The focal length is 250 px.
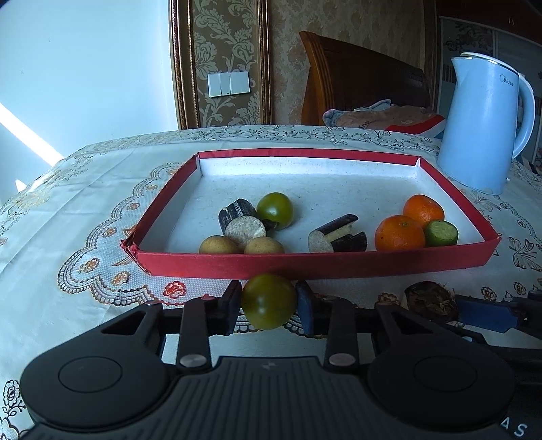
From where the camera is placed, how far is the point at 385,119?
1.068m

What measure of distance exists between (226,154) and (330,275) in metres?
0.214

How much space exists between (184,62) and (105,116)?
31.8cm

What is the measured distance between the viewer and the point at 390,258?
0.163m

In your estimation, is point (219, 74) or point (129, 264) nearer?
point (129, 264)

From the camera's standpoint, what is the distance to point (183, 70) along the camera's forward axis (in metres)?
0.700

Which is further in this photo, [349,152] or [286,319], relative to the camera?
[349,152]

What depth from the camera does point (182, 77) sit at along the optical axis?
0.711 m

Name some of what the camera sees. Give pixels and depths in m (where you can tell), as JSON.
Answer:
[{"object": "tablecloth", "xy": [85, 210], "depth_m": 0.278}, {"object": "red tray", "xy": [305, 265], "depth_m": 0.166}, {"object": "blue kettle", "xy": [484, 122]}, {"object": "green tomato", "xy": [268, 301], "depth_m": 0.139}]

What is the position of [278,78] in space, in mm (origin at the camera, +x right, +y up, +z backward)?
(48, 667, -1012)

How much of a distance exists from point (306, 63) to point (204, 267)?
1.237 metres

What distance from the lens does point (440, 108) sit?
2.607m

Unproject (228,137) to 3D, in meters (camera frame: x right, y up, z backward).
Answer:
(-0.082, 0.182, -0.500)

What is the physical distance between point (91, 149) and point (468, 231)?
80.8cm

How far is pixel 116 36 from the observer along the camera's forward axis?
0.535 m

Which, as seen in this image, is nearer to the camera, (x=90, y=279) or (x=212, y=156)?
(x=90, y=279)

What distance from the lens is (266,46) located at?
846 millimetres

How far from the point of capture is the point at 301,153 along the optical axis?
1.036 feet
